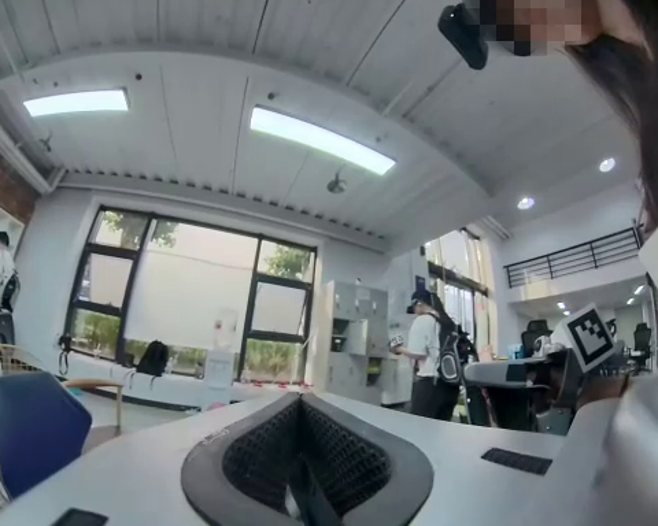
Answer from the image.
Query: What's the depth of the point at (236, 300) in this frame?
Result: 2.71 m
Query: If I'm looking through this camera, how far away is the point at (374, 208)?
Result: 2.97 m
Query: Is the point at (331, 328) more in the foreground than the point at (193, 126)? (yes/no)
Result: no
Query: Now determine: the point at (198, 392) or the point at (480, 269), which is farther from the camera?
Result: the point at (480, 269)
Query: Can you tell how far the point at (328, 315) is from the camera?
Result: 2.56 m
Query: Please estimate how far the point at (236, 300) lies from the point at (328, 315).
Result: 1.33 m
